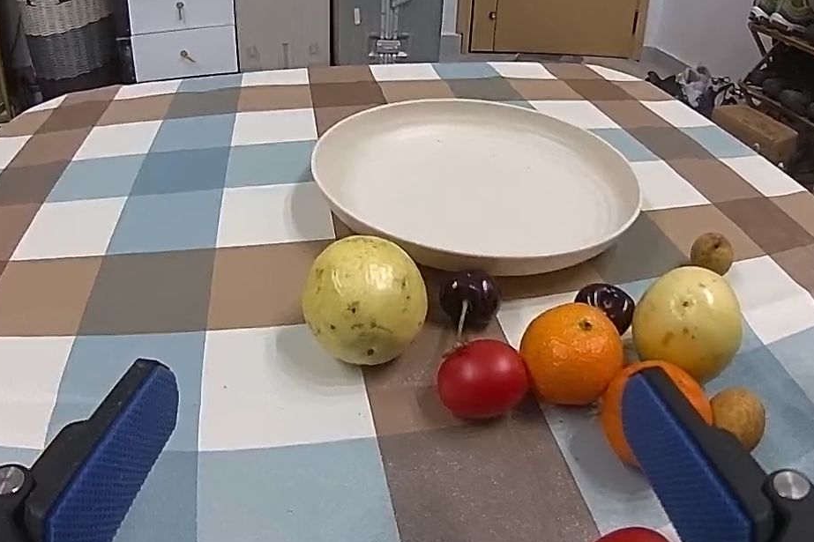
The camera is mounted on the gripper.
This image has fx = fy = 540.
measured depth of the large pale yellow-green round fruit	192 mm
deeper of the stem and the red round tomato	The stem
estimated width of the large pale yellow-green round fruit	47 mm
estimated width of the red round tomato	33 mm
